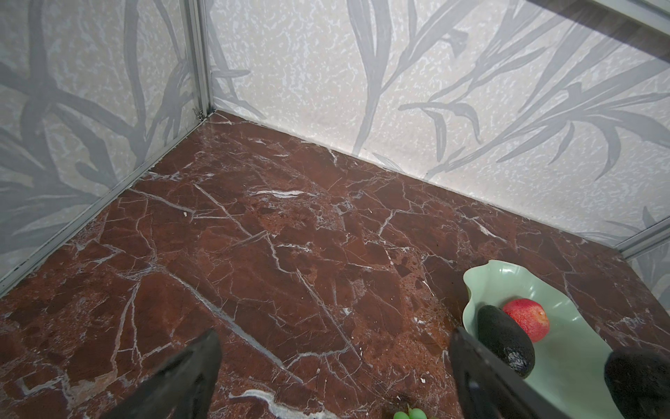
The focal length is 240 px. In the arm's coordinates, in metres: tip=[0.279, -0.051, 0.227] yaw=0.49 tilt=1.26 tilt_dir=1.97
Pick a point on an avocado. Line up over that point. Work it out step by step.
Avocado: pixel (501, 335)
Going straight down, the gripper lands at: (271, 414)
Offset right in the picture ≈ 0.284 m
Offset up in the picture ≈ 0.075 m
Picture right, in the arm's axes = (cos(yaw), sin(yaw)) = (cos(0.49), sin(0.49)) = (0.882, 0.471)
Picture up, in the arm's axes = (-sin(yaw), cos(yaw)) = (-0.471, 0.882)
Move = offset right * picture right + offset up * picture up = 0.284 * (0.882, 0.471) + 0.075 * (-0.471, 0.882) = (0.215, 0.200) m
New position = tip + move = (0.279, -0.051) + (0.215, 0.200) = (0.494, 0.149) m
Distance to move = sqrt(0.215^2 + 0.200^2) = 0.294 m
Lined up before the move (within 0.02 m)? 0.294 >= 0.02, so no
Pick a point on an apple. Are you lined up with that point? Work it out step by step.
Apple: pixel (524, 310)
Going straight down, the gripper lands at: (271, 414)
Offset right in the picture ≈ 0.350 m
Offset up in the picture ≈ 0.114 m
Picture right, in the arm's axes = (cos(yaw), sin(yaw)) = (cos(0.49), sin(0.49)) = (0.882, 0.471)
Picture up, in the arm's axes = (-sin(yaw), cos(yaw)) = (-0.471, 0.882)
Move = offset right * picture right + offset up * picture up = 0.350 * (0.882, 0.471) + 0.114 * (-0.471, 0.882) = (0.255, 0.265) m
New position = tip + move = (0.279, -0.051) + (0.255, 0.265) = (0.534, 0.214) m
Distance to move = sqrt(0.255^2 + 0.265^2) = 0.368 m
Lined up (within 0.02 m)? 0.368 >= 0.02, so no
